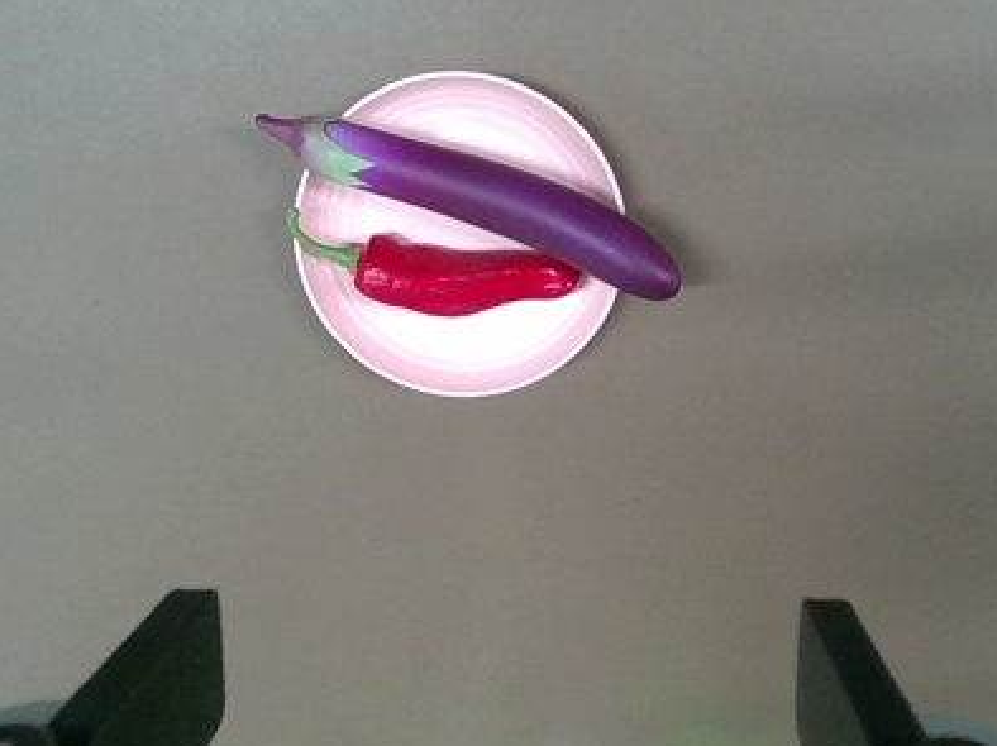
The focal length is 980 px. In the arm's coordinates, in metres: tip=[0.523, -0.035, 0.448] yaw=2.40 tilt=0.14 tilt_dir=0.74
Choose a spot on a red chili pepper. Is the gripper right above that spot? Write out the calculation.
Red chili pepper: pixel (439, 281)
Spot straight below the gripper: (562, 241)
Offset right in the picture ~ -0.073 m
Offset up in the picture ~ -0.027 m
Picture right, in the arm's axes = (cos(yaw), sin(yaw)) = (cos(2.40), sin(2.40)) = (-0.737, 0.675)
Picture up, in the arm's axes = (-sin(yaw), cos(yaw)) = (-0.675, -0.737)
Move = offset right * picture right + offset up * picture up = -0.073 * (-0.737, 0.675) + (-0.027) * (-0.675, -0.737) = (0.072, -0.029) m
New position = tip + move = (0.523, -0.035) + (0.072, -0.029) = (0.595, -0.064) m
Length of the move = sqrt(0.072**2 + (-0.029)**2) = 0.078 m
Lined up (within 0.02 m)? 0.078 >= 0.02, so no
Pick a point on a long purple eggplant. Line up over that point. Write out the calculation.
Long purple eggplant: pixel (471, 188)
Spot straight below the gripper: (562, 241)
Offset right in the picture ~ -0.049 m
Offset up in the picture ~ 0.031 m
Picture right, in the arm's axes = (cos(yaw), sin(yaw)) = (cos(2.40), sin(2.40)) = (-0.737, 0.675)
Picture up, in the arm's axes = (-sin(yaw), cos(yaw)) = (-0.675, -0.737)
Move = offset right * picture right + offset up * picture up = -0.049 * (-0.737, 0.675) + 0.031 * (-0.675, -0.737) = (0.015, -0.056) m
New position = tip + move = (0.523, -0.035) + (0.015, -0.056) = (0.538, -0.091) m
Length of the move = sqrt(0.015**2 + (-0.056)**2) = 0.058 m
Lined up before moving (within 0.02 m)? 0.058 >= 0.02, so no
